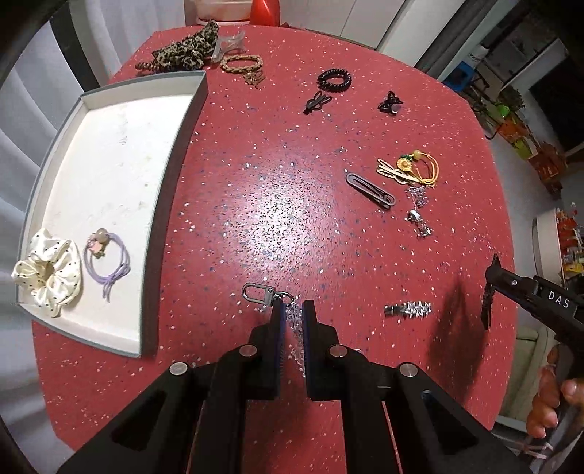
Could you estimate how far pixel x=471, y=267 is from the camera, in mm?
Roughly 240 millimeters.
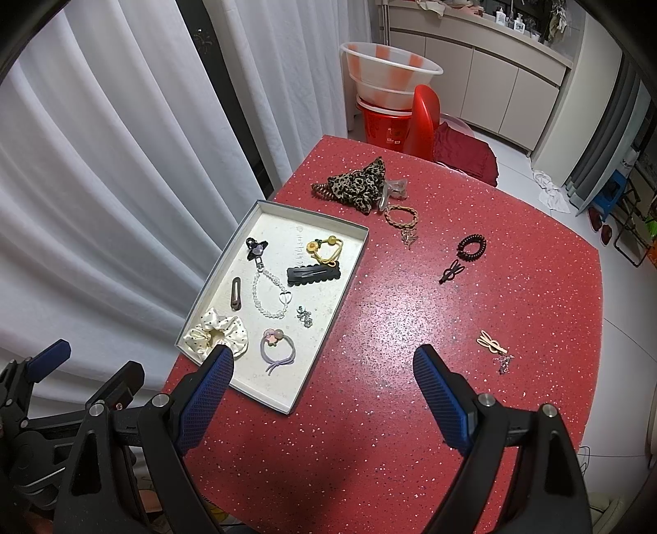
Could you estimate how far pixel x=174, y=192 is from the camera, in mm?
Roughly 436 millimeters.
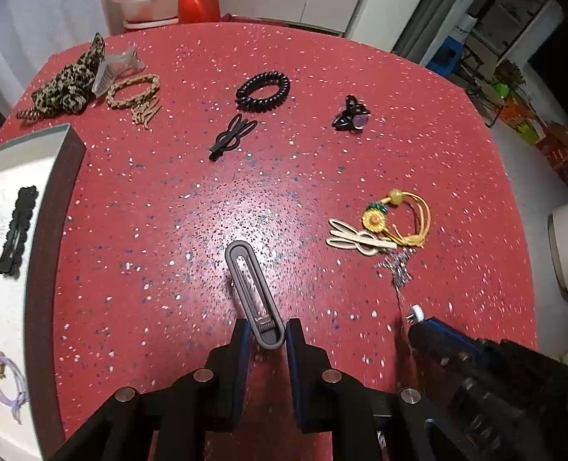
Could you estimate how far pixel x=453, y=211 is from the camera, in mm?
Roughly 228 millimeters.
